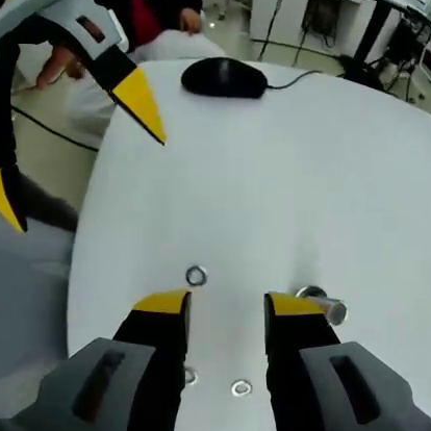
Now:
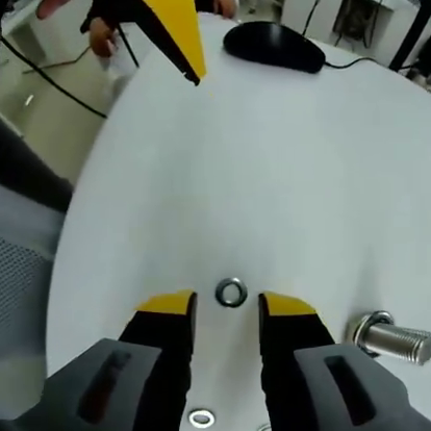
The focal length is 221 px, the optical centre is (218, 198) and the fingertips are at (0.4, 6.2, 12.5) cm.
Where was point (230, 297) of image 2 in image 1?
[195, 278]
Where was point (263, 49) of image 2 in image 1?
[215, 85]
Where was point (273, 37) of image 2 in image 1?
[222, 73]
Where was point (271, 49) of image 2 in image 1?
[221, 84]
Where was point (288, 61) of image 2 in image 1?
[236, 92]
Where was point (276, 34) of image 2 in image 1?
[225, 70]
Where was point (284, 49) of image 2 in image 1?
[232, 82]
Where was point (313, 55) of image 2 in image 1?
[257, 82]
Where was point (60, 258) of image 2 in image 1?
[76, 268]
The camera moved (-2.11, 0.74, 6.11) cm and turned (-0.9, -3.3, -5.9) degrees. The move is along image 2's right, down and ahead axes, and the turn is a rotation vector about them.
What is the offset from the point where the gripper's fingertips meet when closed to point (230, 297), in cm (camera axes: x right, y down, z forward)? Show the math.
Match in image 1: (195, 278)
Lens distortion: too large to triangulate
Depth ≈ 12.6 cm
Right of the camera ≈ 0.8 cm
Down from the camera ≈ 6.0 cm
Offset = (right, down, depth) − fingertips = (0.8, 6.0, 12.6) − (0.4, 6.2, 12.5) = (0.4, -0.2, 0.1) cm
Between the fingers? yes
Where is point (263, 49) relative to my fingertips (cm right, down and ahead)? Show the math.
Match in image 1: (215, 85)
Lens distortion: too large to triangulate
Depth ≈ 18.2 cm
Right of the camera ≈ 4.6 cm
Down from the camera ≈ -15.0 cm
Offset = (right, down, depth) − fingertips = (4.6, -15.0, 18.2) − (0.4, 6.2, 12.5) = (4.2, -21.2, 5.7) cm
Between the fingers? no
